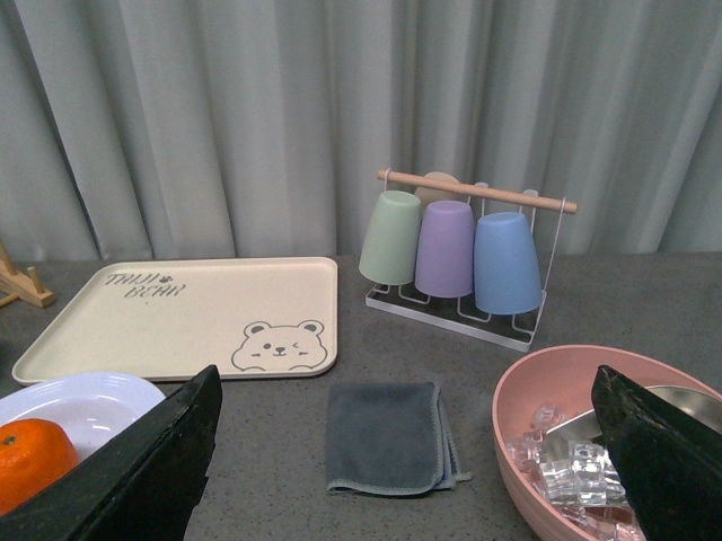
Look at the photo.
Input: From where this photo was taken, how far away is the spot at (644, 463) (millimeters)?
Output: 84 mm
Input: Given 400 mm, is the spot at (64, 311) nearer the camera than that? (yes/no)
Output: no
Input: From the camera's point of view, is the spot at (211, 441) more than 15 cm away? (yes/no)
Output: no
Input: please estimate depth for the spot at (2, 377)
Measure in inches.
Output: 20.7 in
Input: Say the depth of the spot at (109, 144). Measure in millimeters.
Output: 672 mm
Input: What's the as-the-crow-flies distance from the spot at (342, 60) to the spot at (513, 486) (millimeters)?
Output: 597 mm
